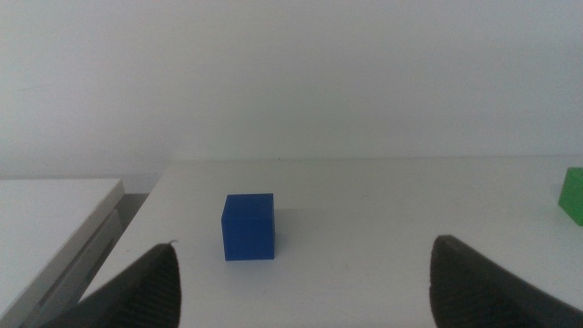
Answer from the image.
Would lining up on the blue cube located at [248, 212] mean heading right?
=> Nope.
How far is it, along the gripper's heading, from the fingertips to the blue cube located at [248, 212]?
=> About 26.9 cm.
